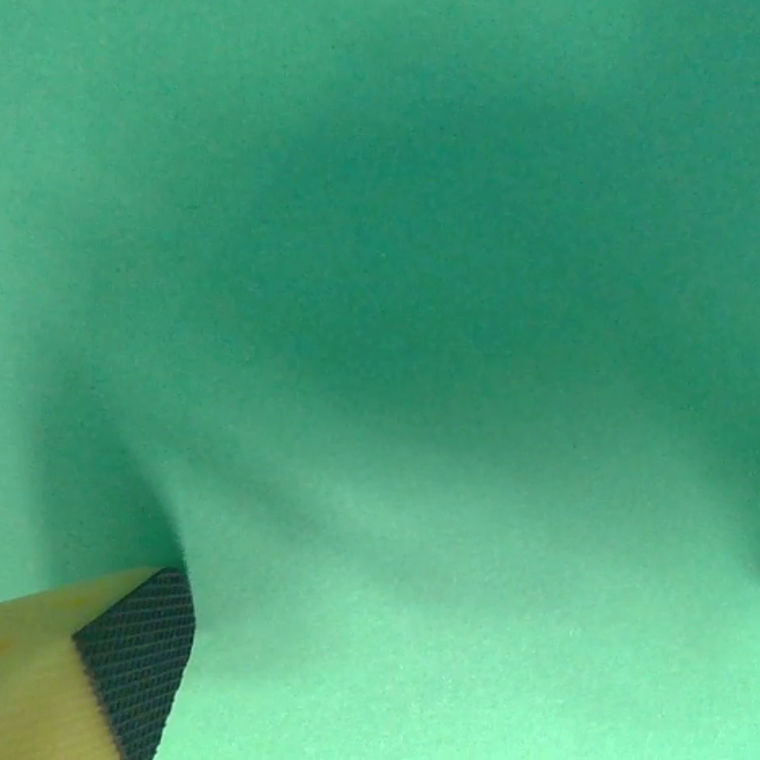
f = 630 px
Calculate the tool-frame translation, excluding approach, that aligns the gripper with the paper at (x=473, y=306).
left: 1 mm, then up: 42 mm
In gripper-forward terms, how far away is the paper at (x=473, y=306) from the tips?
12 mm
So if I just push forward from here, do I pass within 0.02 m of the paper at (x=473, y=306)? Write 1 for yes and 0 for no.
0
